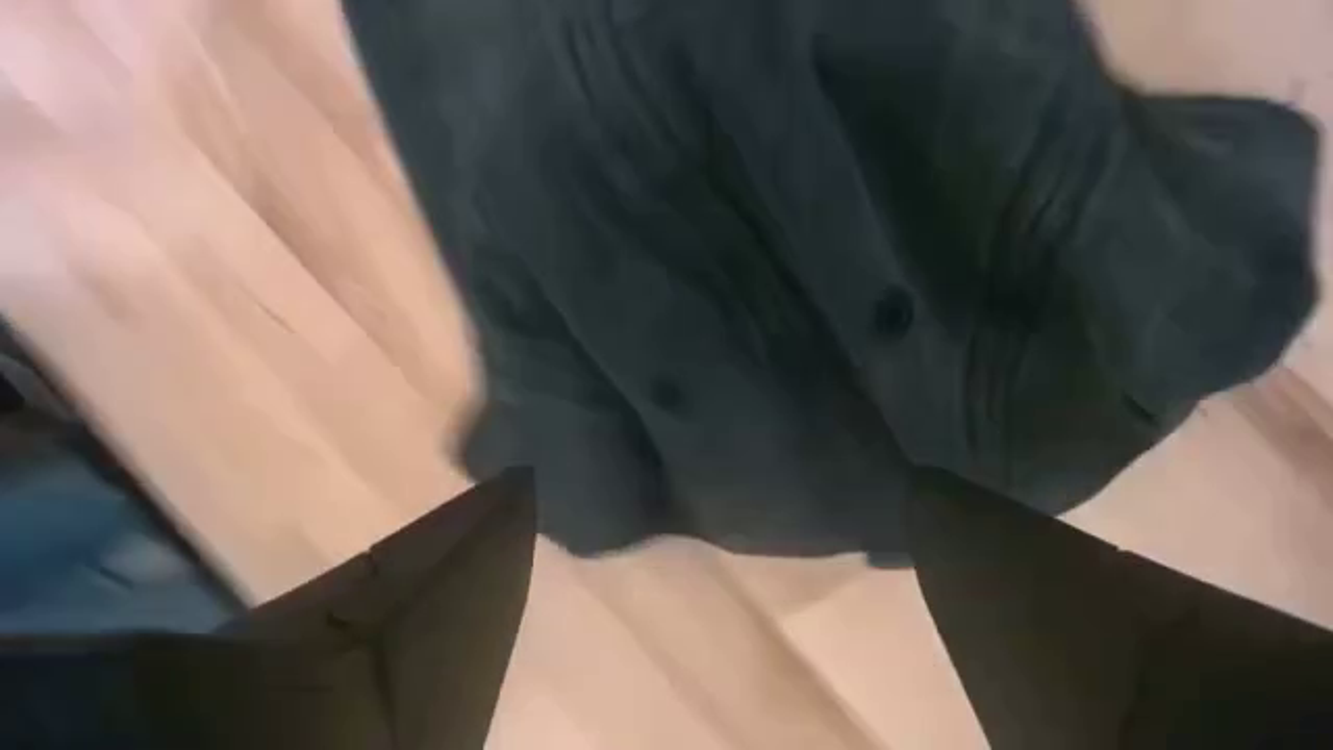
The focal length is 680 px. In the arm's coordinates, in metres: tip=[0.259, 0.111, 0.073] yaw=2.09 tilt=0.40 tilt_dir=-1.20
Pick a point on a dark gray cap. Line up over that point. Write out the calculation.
Dark gray cap: at (836, 271)
Going straight down, the gripper lands at: (811, 373)
Gap right in the picture ≈ 0.005 m
Gap up in the picture ≈ 0.026 m
Picture right, in the arm's axes = (cos(yaw), sin(yaw)) = (cos(2.09), sin(2.09)) = (-0.496, 0.868)
Picture up, in the arm's axes = (-sin(yaw), cos(yaw)) = (-0.868, -0.496)
Move = gap right * picture right + gap up * picture up = 0.005 * (-0.496, 0.868) + 0.026 * (-0.868, -0.496) = (-0.025, -0.009) m
Target = tip + move = (0.259, 0.111) + (-0.025, -0.009) = (0.234, 0.102) m
Distance to move = sqrt((-0.025)^2 + (-0.009)^2) = 0.027 m
Lined up before the move (within 0.02 m)? 0.027 >= 0.02, so no
